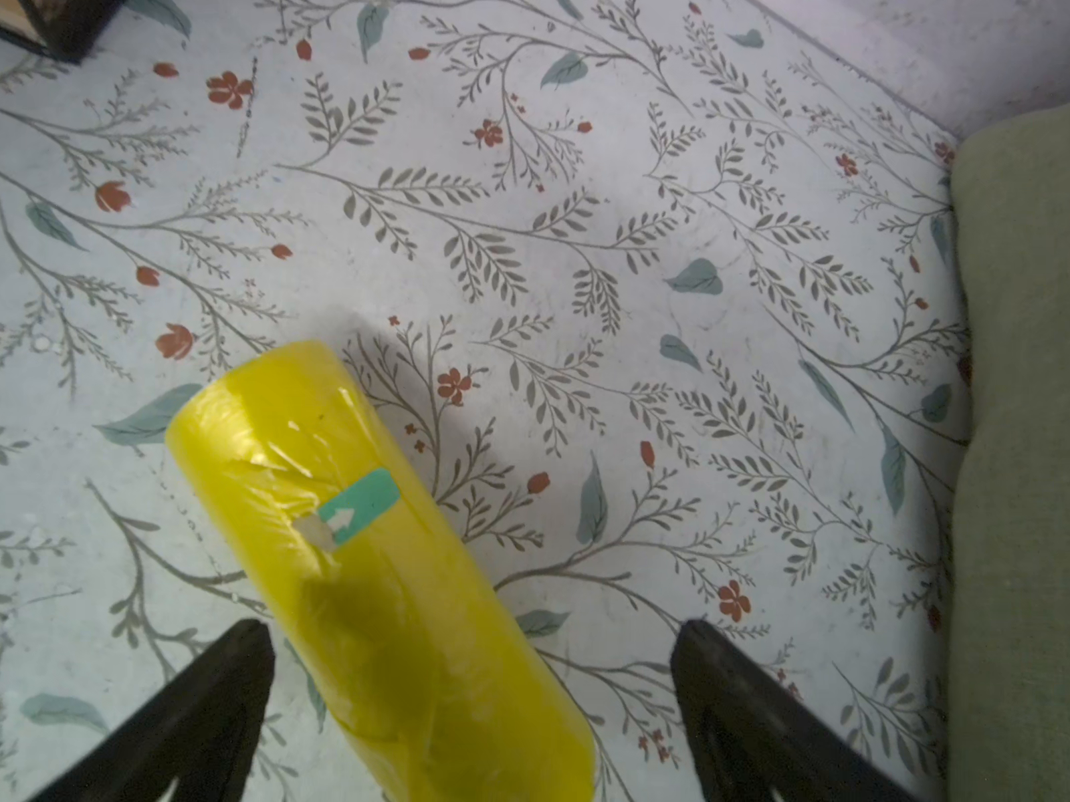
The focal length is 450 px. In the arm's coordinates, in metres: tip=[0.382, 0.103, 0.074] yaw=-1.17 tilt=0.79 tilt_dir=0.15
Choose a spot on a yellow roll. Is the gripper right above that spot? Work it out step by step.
Yellow roll: pixel (363, 528)
Going straight down, the gripper lands at: (454, 630)
Gap right in the image ≈ -0.024 m
Gap up in the image ≈ 0.023 m
Image right, in the arm's axes = (cos(yaw), sin(yaw)) = (cos(-1.17), sin(-1.17)) = (0.390, -0.921)
Image up, in the arm's axes = (-sin(yaw), cos(yaw)) = (0.921, 0.390)
Move = gap right * image right + gap up * image up = -0.024 * (0.390, -0.921) + 0.023 * (0.921, 0.390) = (0.012, 0.031) m
Target = tip + move = (0.382, 0.103) + (0.012, 0.031) = (0.394, 0.134) m
Distance to move = sqrt(0.012^2 + 0.031^2) = 0.033 m
Lined up (within 0.02 m)? 0.033 >= 0.02, so no
